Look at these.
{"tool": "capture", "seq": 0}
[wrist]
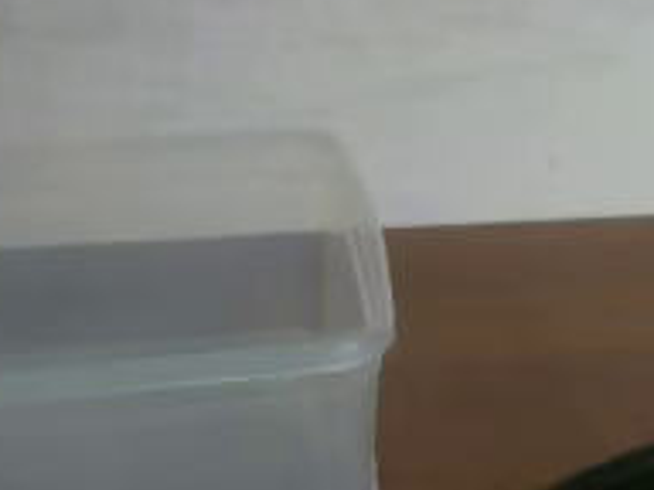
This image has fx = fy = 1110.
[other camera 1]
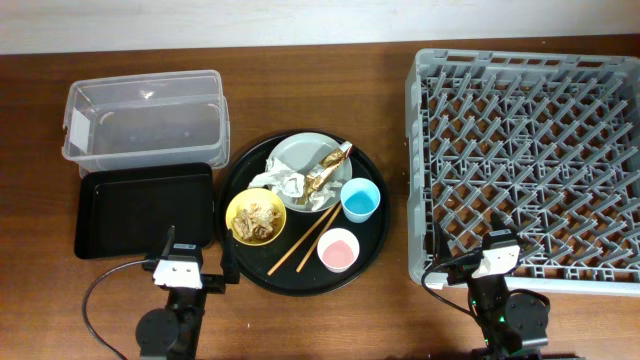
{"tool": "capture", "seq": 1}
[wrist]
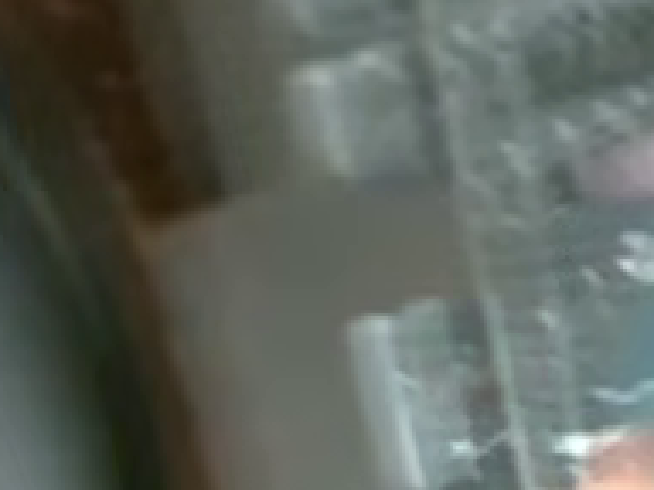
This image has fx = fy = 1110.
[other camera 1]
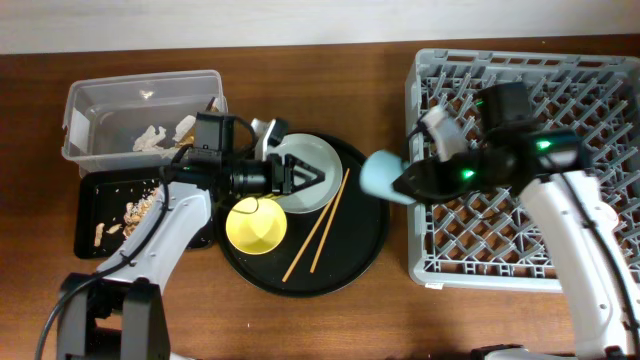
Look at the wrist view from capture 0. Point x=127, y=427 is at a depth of twelve inches.
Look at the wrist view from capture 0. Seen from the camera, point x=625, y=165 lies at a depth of twenty-four inches.
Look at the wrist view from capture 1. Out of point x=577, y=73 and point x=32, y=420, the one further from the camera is point x=577, y=73.
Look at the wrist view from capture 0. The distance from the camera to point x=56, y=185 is nineteen inches.
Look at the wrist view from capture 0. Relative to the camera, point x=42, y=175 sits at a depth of nineteen inches.
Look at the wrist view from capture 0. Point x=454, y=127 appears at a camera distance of twenty-four inches.
